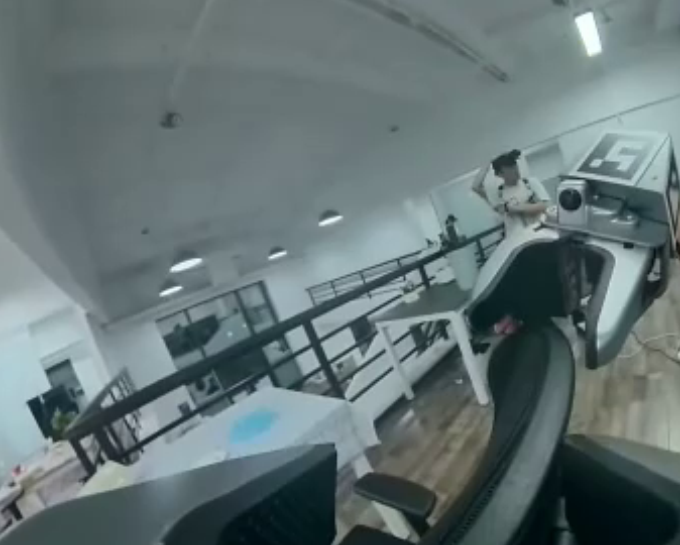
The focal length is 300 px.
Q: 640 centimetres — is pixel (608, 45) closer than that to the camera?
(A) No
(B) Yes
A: (B) Yes
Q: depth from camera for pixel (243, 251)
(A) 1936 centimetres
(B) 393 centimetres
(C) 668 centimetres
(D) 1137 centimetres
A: (C) 668 centimetres
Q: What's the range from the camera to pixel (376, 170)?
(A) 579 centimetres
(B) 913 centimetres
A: (A) 579 centimetres
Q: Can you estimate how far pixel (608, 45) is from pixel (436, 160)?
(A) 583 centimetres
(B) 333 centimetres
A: (B) 333 centimetres
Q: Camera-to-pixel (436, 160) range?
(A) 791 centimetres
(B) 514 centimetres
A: (B) 514 centimetres
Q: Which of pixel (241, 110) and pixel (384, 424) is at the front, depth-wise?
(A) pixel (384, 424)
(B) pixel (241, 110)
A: (A) pixel (384, 424)
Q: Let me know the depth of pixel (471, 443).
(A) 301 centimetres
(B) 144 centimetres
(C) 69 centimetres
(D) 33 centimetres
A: (B) 144 centimetres
